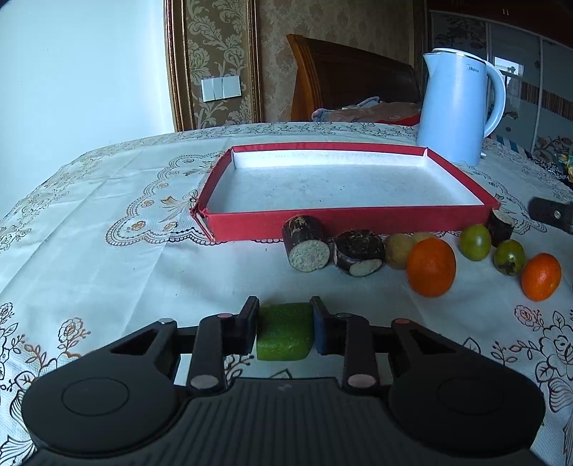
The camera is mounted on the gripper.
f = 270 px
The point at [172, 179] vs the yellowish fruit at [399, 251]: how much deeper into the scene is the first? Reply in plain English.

17.9 centimeters, approximately.

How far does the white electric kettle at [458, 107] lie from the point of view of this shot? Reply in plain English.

It's roughly 38.6 centimeters from the lens.

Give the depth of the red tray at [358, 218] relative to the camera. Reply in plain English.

The red tray at [358, 218] sits about 22.8 centimeters away.

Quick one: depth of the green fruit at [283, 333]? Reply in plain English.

Approximately 12.9 centimeters.

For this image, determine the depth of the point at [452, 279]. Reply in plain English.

Close to 16.5 centimeters.

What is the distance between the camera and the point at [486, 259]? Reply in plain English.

The point at [486, 259] sits about 20.6 centimeters away.

